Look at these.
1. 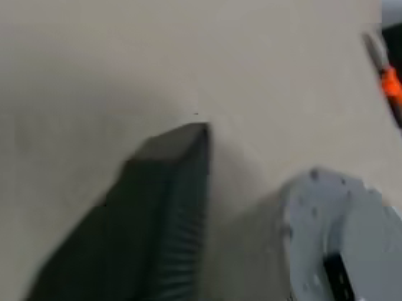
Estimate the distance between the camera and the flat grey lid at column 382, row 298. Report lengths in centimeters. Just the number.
15.7
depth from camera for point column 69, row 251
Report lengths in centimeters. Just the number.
7.1
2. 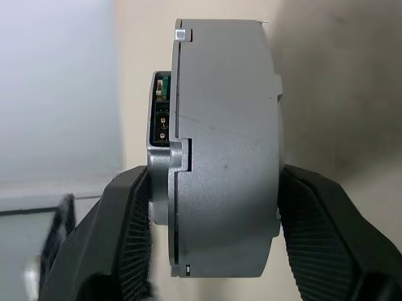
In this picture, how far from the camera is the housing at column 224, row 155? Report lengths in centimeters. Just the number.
8.3
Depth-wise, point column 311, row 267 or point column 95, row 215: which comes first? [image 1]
point column 95, row 215
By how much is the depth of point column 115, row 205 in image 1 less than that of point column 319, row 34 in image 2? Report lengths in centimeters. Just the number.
5.8
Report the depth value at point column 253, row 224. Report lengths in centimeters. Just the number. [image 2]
8.7
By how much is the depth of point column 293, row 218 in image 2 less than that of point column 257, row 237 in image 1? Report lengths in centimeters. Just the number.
7.8
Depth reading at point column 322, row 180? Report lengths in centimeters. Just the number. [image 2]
8.2
